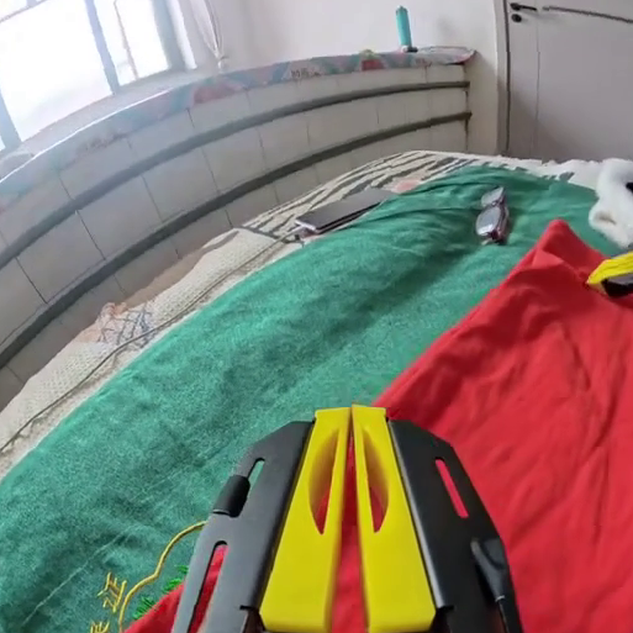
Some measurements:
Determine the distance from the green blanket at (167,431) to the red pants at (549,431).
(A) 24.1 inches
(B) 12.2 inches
(B)
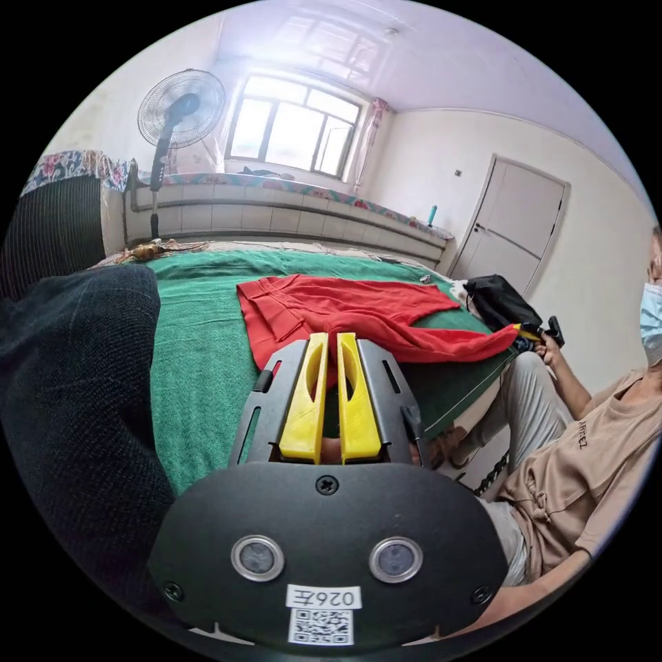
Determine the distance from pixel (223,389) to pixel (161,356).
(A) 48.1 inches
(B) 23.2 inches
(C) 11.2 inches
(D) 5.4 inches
(D)
